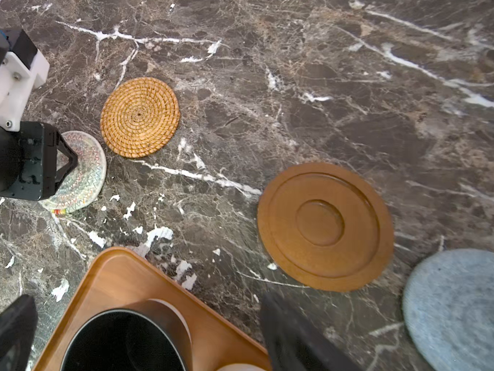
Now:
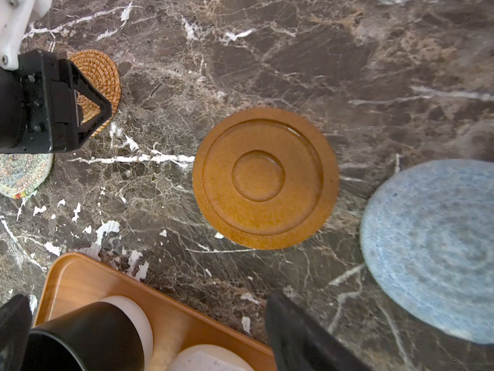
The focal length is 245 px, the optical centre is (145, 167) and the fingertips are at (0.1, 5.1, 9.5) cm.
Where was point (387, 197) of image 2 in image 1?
[432, 269]
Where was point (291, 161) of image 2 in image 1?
[352, 217]
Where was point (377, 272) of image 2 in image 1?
[416, 332]
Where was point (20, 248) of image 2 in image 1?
[60, 230]
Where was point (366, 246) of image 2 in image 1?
[409, 307]
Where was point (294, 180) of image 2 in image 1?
[352, 234]
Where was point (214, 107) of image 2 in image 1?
[285, 152]
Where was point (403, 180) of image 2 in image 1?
[448, 259]
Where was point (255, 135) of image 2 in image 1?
[322, 187]
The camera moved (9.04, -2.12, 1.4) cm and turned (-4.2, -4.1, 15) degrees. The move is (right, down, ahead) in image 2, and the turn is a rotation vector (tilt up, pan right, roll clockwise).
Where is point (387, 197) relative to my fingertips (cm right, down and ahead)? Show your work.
Match in image 1: (432, 269)
Lens distortion: small
Corrected for the turn = (432, 269) rotated by (4.2, 4.1, -15) degrees = (488, 172)
Disparity in x = 488 - 387 = 101 px
Pixels from centre = 488 - 145 = 343 px
Depth = (focal length · move right - pixels from centre · move ahead) / disparity = (245 · 9.04 - 343 · 1.4) / 101 = (2214.8 - 480.2) / 101 = 1734.6 / 101 = 17.2 cm
Right of the camera ≈ 17.0 cm
Down from the camera ≈ 1.9 cm
From the fingertips = (right, down, depth) - fingertips = (17.0, 1.9, 17.2) - (0.1, 5.1, 9.5) = (16.9, -3.2, 7.7) cm
Between the fingers? no
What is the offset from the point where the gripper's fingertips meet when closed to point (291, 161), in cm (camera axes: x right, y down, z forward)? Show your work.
Match in image 1: (352, 217)
Lens distortion: small
Corrected for the turn = (352, 217) rotated by (4.2, 4.1, -15) degrees = (387, 141)
Disparity in x = 387 - 291 = 96 px
Pixels from centre = 387 - 145 = 242 px
Depth = (focal length · move right - pixels from centre · move ahead) / disparity = (245 · 9.04 - 242 · 1.4) / 96 = (2214.8 - 338.8) / 96 = 1876 / 96 = 19.5 cm
Right of the camera = (x - centre x) · depth / focal length = (291 - 145) · 19.5 / 245 = 11.6 cm
Down from the camera = (y - centre y) · depth / focal length = (161 - 167) · 19.5 / 245 = -0.5 cm
From the fingertips = (right, down, depth) - fingertips = (11.6, -0.5, 19.5) - (0.1, 5.1, 9.5) = (11.5, -5.6, 10.0) cm
Between the fingers? no
